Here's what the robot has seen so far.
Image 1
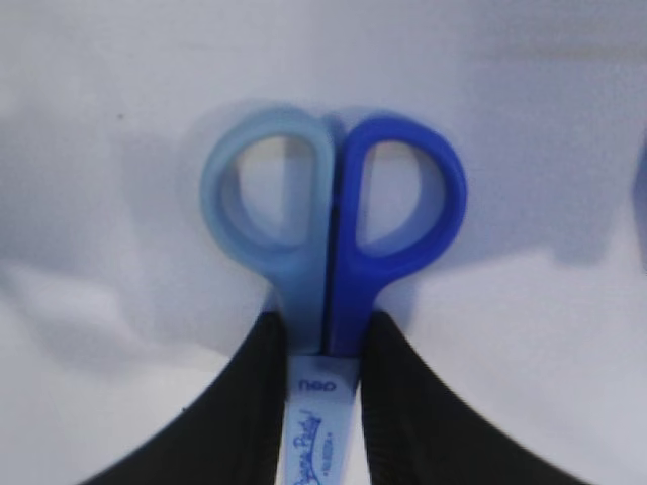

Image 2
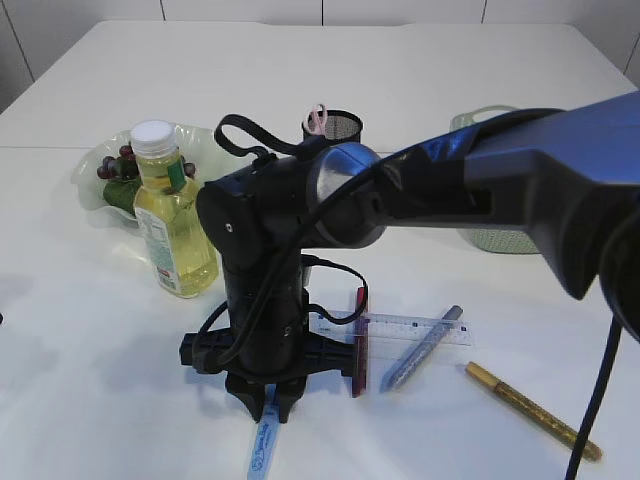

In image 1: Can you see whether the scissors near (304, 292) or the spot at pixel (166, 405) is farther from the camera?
spot at pixel (166, 405)

